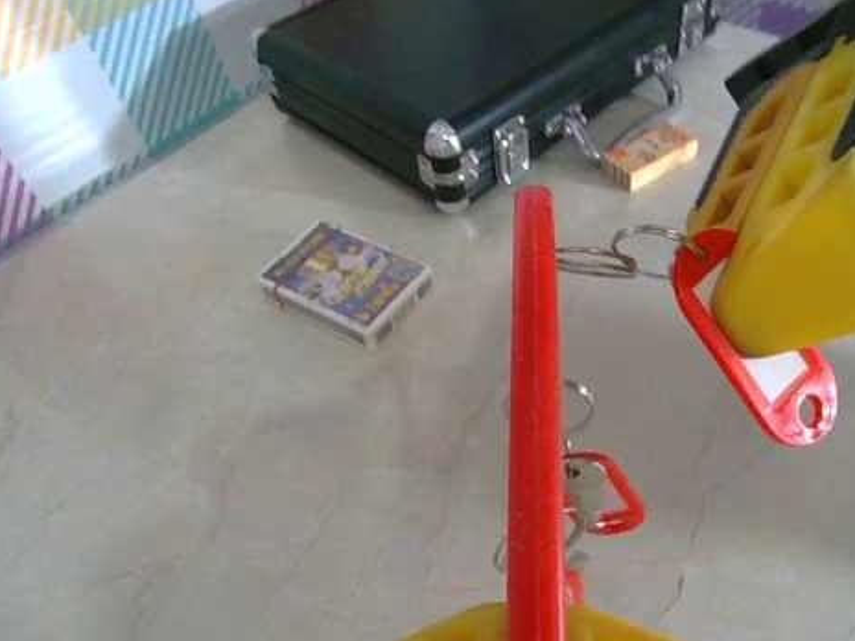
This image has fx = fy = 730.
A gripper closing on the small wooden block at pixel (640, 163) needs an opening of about 3.1 cm.
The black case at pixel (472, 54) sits 46.4 cm from the camera.
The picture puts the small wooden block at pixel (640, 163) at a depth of 47.0 cm.
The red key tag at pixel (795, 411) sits 14.3 cm from the camera.
